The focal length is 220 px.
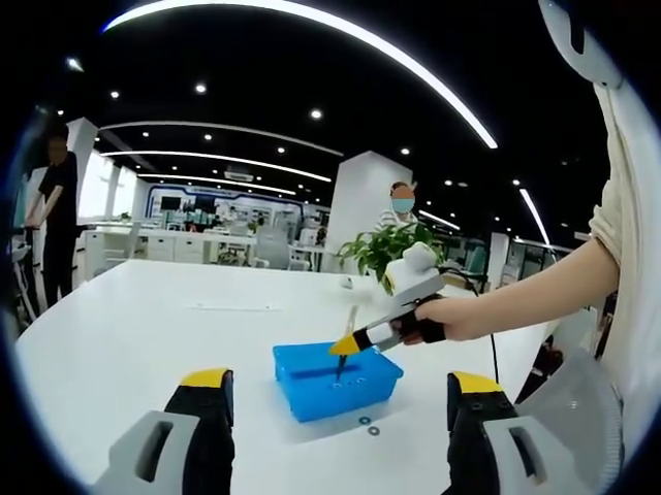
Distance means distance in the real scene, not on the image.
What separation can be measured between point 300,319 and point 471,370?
448 mm

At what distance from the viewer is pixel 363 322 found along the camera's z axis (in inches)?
24.43

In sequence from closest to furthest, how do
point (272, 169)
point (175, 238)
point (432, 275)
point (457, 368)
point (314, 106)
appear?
point (432, 275)
point (457, 368)
point (175, 238)
point (314, 106)
point (272, 169)

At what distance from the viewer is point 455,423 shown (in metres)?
0.064

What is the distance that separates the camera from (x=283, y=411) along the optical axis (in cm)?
23.3

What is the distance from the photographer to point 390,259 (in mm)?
751

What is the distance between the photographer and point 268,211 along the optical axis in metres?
4.756

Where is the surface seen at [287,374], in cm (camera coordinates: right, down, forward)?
(-7.0, 13.3, 24.3)

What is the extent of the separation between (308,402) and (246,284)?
0.669 meters

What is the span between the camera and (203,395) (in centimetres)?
6.7

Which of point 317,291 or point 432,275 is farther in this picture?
point 317,291

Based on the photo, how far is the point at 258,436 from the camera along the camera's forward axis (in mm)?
180

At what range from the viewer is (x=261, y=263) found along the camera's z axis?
2079 mm

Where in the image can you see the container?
(311, 385)

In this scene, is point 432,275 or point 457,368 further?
point 457,368

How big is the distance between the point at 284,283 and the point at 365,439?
2.567 feet

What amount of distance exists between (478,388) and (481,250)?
2019mm

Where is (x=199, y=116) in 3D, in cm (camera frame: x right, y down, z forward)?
(-226.1, -240.5, 222.0)
